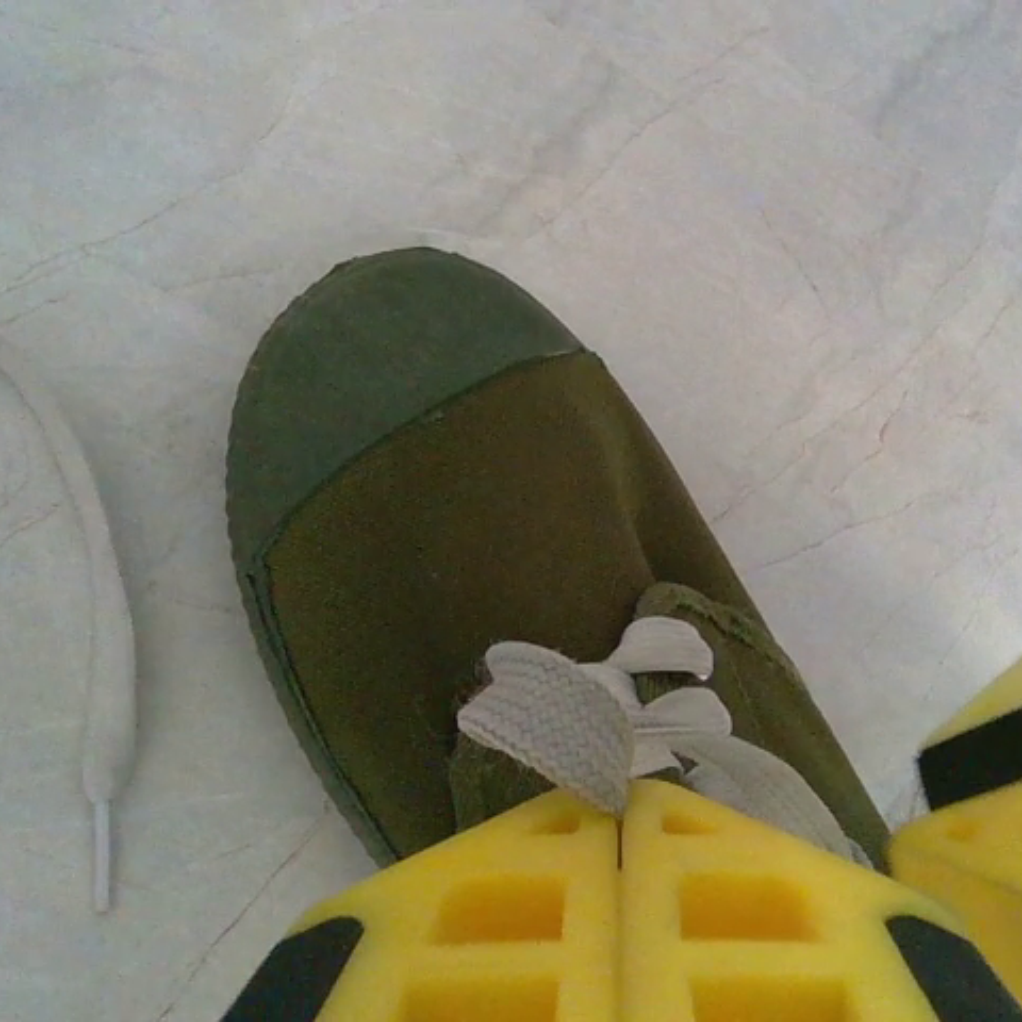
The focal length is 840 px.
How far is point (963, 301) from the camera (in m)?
0.324
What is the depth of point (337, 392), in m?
0.161
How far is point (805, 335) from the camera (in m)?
0.278
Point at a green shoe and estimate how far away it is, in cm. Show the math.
Pixel: (450, 488)
Edge pixels: (304, 749), (696, 513)
Size in the image = sqrt((696 - 304)**2 + (749 - 513)**2) = 458 px
Actual size ~ 9.5 cm
Distance from the camera = focal length * actual size / size in the image = 840 * 9.5 / 458 = 17.4 cm
